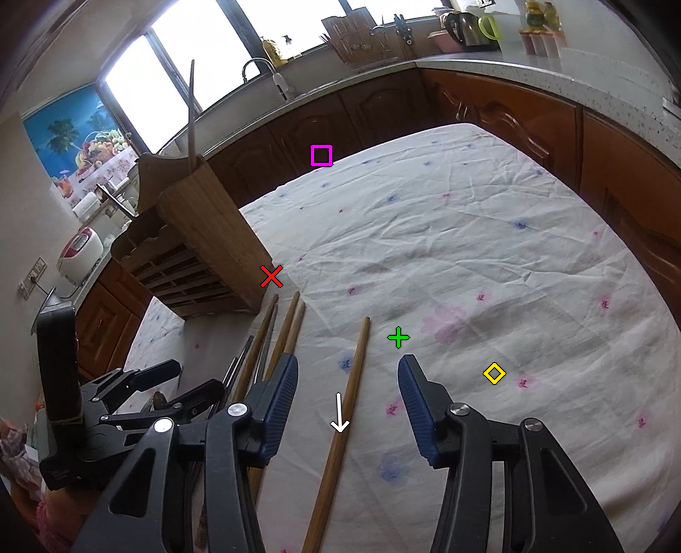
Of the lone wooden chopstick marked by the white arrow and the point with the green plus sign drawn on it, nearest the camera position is the lone wooden chopstick marked by the white arrow.
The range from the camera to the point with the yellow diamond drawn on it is 11.7 centimeters.
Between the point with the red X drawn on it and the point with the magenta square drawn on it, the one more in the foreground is the point with the red X drawn on it.
